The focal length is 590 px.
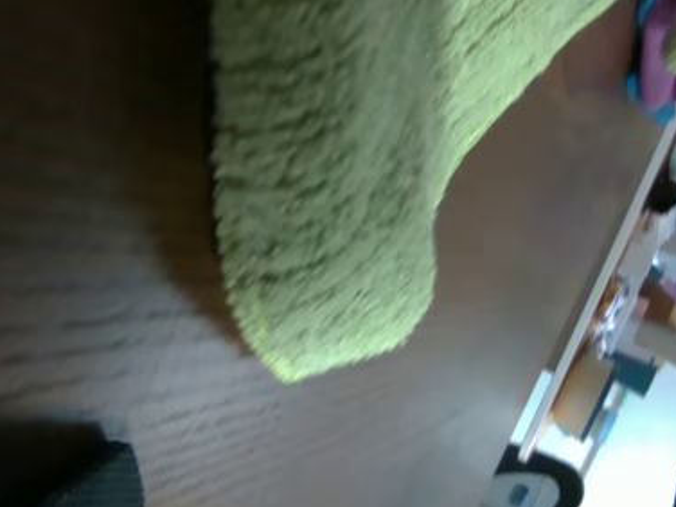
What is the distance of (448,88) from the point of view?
0.141 m

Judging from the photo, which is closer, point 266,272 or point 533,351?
point 266,272

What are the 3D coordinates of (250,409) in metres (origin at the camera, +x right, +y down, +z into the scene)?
(-0.019, 0.035, 0.132)

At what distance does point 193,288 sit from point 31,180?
35 mm

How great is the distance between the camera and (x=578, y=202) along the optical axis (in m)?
0.410

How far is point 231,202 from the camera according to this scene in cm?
9.1

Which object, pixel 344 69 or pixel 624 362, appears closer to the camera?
pixel 344 69

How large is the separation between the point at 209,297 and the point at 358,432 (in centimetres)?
11.9

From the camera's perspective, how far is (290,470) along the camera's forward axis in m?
0.166

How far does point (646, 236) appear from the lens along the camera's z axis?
1050 millimetres

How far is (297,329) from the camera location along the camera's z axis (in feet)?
0.347

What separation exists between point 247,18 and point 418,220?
51 mm

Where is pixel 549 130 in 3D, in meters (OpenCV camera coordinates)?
(0.094, -0.055, 0.251)

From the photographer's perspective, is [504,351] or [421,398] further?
[504,351]

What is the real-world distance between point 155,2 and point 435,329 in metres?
0.183

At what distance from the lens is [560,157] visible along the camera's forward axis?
292mm

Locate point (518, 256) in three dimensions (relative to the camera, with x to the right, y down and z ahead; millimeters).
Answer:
(98, 1, 308)

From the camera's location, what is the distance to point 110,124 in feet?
0.241

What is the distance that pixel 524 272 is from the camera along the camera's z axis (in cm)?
34.6

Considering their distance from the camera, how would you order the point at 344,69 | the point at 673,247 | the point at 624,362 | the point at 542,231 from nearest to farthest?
the point at 344,69
the point at 542,231
the point at 673,247
the point at 624,362

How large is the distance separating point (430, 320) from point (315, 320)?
0.120 metres

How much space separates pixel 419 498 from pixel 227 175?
340mm

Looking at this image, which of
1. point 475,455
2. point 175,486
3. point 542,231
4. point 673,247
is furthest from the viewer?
point 673,247
